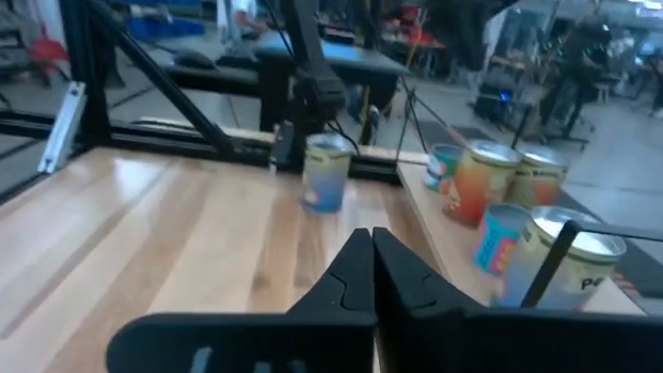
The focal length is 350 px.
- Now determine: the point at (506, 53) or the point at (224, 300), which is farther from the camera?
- the point at (506, 53)
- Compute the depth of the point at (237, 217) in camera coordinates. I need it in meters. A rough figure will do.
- about 0.5m
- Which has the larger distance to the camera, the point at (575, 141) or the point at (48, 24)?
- the point at (575, 141)
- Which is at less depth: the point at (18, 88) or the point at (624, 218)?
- the point at (624, 218)
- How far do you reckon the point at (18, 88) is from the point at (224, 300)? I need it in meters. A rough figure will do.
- about 3.9m
